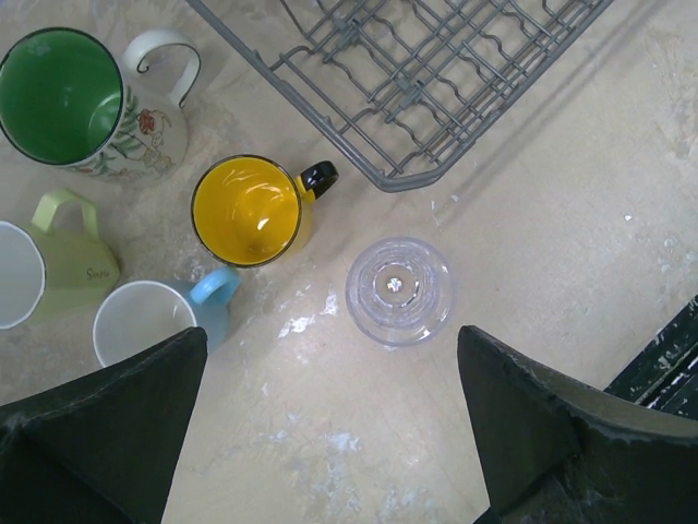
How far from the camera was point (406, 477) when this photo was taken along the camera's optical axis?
415 millimetres

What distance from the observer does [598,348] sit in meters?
0.403

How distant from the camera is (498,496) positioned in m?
0.109

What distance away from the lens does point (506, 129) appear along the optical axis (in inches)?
15.86

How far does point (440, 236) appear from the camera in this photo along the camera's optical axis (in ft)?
1.340

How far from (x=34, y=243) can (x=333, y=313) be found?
0.816 ft

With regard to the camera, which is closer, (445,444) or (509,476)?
(509,476)

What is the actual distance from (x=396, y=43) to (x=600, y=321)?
33.0 centimetres

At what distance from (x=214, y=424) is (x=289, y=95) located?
1.045 ft

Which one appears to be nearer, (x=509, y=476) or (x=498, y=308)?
(x=509, y=476)

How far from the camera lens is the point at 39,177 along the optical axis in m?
0.427

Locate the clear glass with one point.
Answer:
[398,289]

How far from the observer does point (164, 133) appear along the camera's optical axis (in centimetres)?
37.2

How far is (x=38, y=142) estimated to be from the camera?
0.335 m

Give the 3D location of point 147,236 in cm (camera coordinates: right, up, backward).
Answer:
(-20.7, 2.9, -42.3)

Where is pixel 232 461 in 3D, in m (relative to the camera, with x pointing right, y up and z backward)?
(-0.122, -0.196, -0.423)

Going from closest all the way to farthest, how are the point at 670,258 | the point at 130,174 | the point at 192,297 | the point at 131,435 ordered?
the point at 131,435 → the point at 192,297 → the point at 130,174 → the point at 670,258

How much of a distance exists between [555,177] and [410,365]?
22.7 centimetres
